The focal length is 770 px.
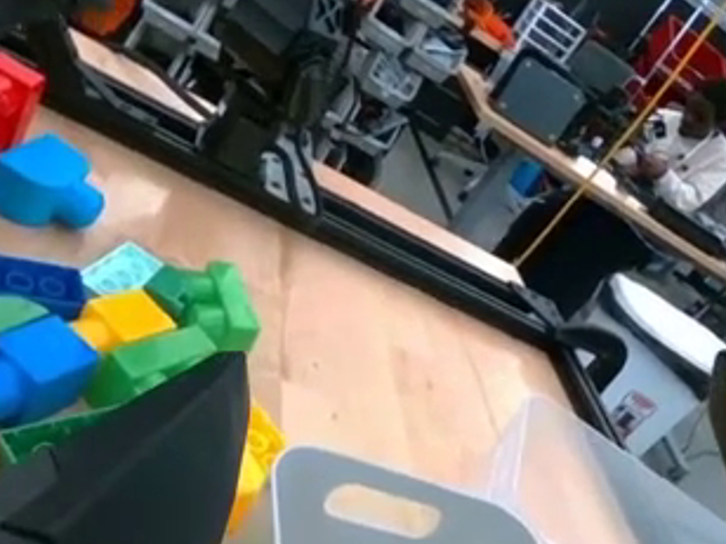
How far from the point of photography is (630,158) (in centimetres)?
261.1

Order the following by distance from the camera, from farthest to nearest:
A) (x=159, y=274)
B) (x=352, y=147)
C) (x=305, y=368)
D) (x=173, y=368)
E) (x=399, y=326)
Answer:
(x=352, y=147), (x=399, y=326), (x=305, y=368), (x=159, y=274), (x=173, y=368)

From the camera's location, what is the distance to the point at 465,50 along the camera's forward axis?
243.2 centimetres

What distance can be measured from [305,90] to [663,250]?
6.974 feet

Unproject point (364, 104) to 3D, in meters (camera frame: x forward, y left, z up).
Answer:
(2.315, -0.007, 0.509)

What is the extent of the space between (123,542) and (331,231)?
59.2cm

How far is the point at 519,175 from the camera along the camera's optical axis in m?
2.81

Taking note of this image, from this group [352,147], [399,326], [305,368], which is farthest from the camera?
[352,147]

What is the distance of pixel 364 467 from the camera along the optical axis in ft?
1.04

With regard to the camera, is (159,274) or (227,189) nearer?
(159,274)

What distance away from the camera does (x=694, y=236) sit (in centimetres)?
251.1

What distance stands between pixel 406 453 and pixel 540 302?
1.163 feet

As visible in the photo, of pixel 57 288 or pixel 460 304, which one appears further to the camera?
pixel 460 304

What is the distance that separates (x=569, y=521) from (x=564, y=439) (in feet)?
0.19

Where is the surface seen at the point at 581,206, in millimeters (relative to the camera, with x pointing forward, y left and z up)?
(2657, -773, 234)

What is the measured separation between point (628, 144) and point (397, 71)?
3.024 ft

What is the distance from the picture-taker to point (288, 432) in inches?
17.39

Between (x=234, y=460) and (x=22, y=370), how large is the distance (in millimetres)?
256

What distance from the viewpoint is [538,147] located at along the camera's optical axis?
228.2 centimetres

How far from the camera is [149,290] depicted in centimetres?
42.5

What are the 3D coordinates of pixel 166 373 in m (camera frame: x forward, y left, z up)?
(0.379, 0.095, -0.049)

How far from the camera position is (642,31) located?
4.64 meters

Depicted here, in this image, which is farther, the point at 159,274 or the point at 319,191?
the point at 319,191
